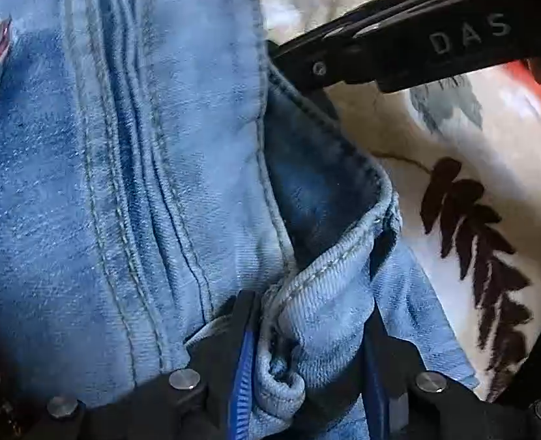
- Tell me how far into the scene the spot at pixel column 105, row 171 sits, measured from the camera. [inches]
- Approximately 3.7 inches
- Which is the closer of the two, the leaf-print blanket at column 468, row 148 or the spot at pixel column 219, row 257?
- The spot at pixel column 219, row 257
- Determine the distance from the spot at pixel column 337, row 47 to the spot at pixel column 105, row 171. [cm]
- Approximately 8.3 centimetres
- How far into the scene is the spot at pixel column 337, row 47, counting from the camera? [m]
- Approximately 0.123 metres
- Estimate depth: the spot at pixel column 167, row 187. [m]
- Approximately 0.101 metres
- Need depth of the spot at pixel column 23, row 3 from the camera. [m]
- Approximately 0.091 metres
